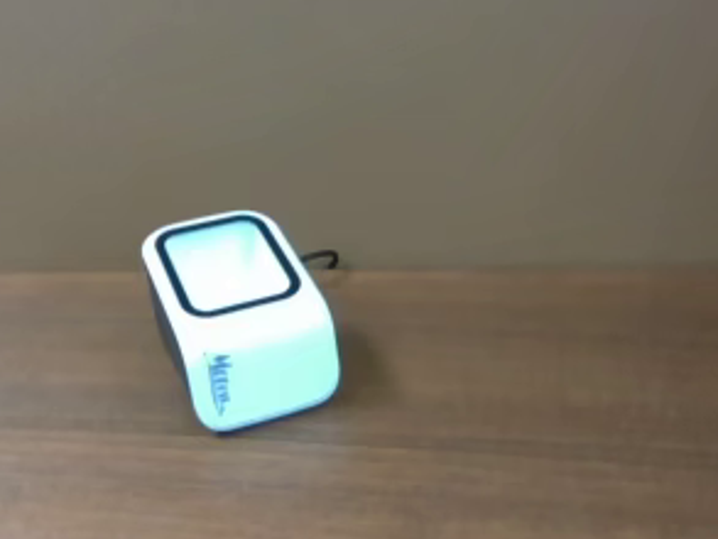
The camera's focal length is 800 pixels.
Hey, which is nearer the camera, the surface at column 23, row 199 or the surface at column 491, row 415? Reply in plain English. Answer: Of the surface at column 23, row 199 and the surface at column 491, row 415, the one in front from the camera's view is the surface at column 491, row 415.
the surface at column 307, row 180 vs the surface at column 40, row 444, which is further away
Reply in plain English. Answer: Between the surface at column 307, row 180 and the surface at column 40, row 444, the greater distance from the camera belongs to the surface at column 307, row 180.
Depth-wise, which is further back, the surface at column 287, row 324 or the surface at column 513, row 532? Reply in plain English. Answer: Ranking the surface at column 287, row 324 and the surface at column 513, row 532 by depth, the farther comes out as the surface at column 287, row 324.
